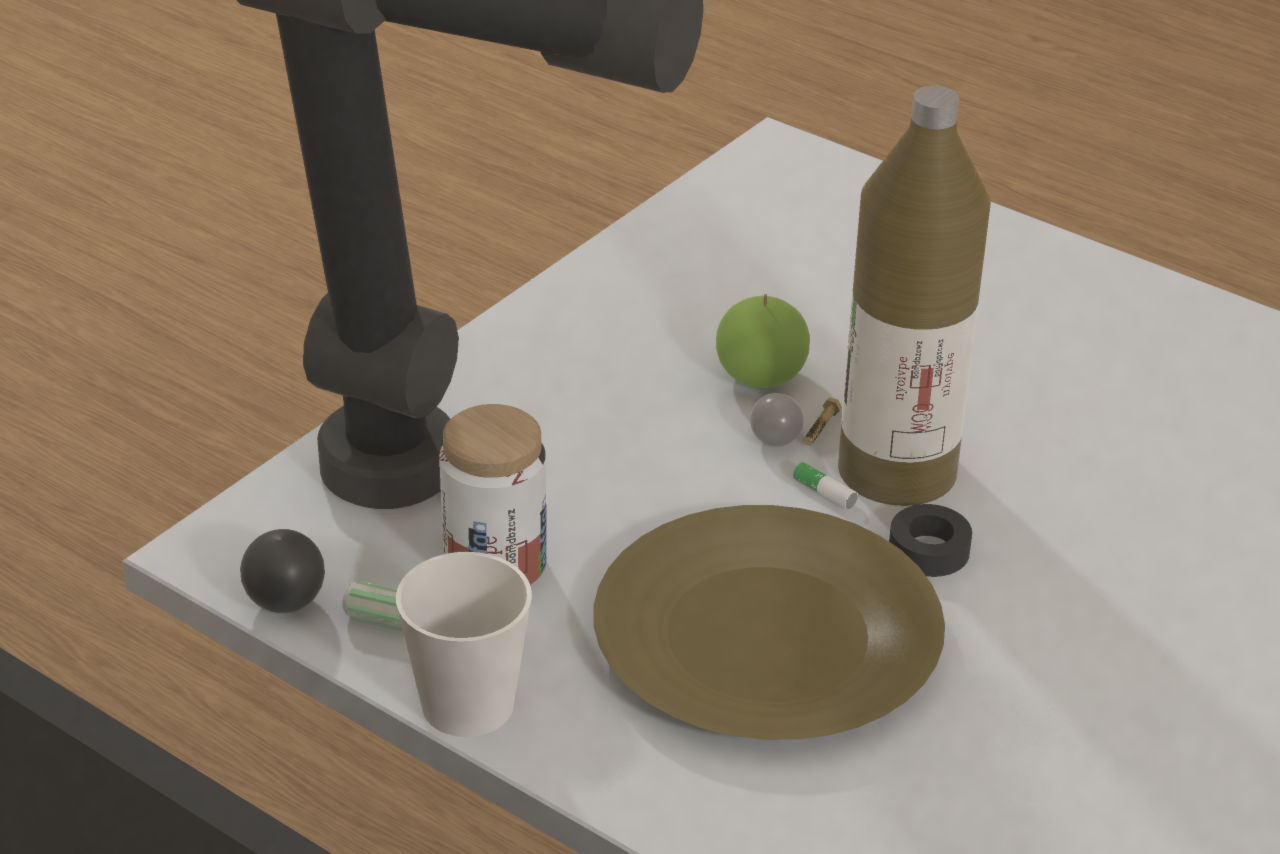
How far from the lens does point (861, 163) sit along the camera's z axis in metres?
2.10

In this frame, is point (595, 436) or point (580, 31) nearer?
point (580, 31)

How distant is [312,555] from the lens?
1587mm

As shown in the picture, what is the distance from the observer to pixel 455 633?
154.4 centimetres

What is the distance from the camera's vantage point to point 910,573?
162.6 centimetres

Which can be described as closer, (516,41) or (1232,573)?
(516,41)

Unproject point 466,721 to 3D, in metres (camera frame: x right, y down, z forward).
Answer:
(-0.110, 0.187, 1.507)

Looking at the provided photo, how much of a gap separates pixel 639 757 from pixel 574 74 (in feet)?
7.38

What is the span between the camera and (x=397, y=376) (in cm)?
162.8

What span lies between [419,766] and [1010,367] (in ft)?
2.89

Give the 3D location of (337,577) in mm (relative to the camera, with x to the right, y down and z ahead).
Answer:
(-209, 104, 1640)

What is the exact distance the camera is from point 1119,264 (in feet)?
6.47

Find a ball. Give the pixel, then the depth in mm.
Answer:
[282,571], 1573 mm

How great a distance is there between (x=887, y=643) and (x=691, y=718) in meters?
0.16

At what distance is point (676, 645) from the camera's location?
1584 millimetres

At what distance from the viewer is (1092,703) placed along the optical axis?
61.11 inches

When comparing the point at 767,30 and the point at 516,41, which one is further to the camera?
the point at 767,30

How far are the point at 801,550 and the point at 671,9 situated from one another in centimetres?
39.6
